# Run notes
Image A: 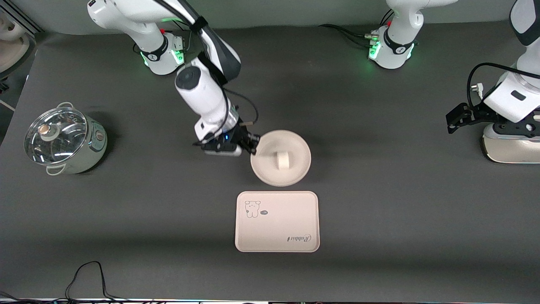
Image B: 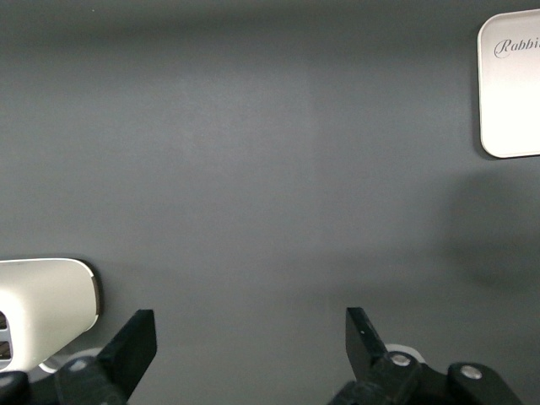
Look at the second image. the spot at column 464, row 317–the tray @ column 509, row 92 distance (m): 0.380
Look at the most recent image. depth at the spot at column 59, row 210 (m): 0.575
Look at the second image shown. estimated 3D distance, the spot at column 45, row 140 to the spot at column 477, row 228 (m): 0.755
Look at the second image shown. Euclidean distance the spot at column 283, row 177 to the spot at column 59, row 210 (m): 0.402
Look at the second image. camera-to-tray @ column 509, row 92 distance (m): 0.521
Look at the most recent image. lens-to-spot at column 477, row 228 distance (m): 0.544
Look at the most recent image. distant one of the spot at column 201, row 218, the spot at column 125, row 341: spot at column 201, row 218
